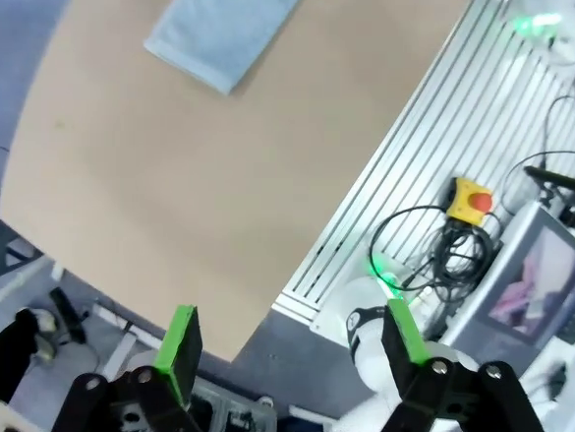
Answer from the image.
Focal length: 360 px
further back: the red stop button at pixel (485, 203) or the blue towel at pixel (236, 24) ... red stop button
point (386, 242) z distance from camera (centimeters) ... 74
Euclidean point (279, 63)–the red stop button at pixel (485, 203) (centimeters) ... 45
d(point (376, 204), the blue towel at pixel (236, 24)) (centimeters) ... 44
